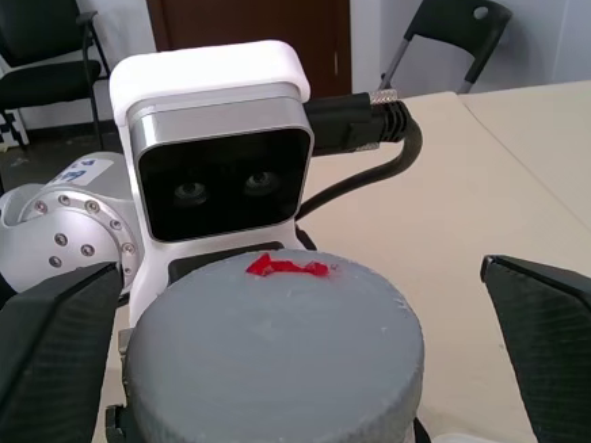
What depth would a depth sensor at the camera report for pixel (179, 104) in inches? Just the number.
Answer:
4.7
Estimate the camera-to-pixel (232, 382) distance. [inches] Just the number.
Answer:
2.9
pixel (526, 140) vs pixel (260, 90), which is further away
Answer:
pixel (526, 140)
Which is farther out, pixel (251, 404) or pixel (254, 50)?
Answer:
pixel (254, 50)
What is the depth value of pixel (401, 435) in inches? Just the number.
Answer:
2.9
